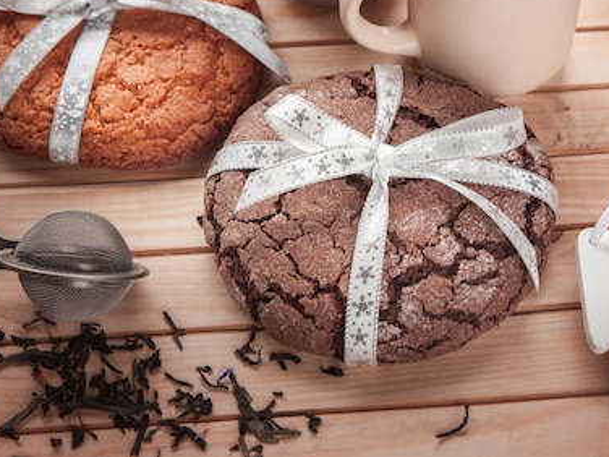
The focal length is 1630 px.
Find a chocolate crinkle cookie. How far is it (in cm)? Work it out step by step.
Location: (421, 230)
Edges: (204, 230), (557, 230)
Size in pixels = 557 - 204 = 353 px
True size ≈ 13.6 cm
Distance from the camera = focal length · true size / size in pixels = 1630 · 13.6 / 353 = 62.8 cm
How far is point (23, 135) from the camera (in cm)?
67.5
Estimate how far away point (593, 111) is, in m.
0.709
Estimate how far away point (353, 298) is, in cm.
61.6
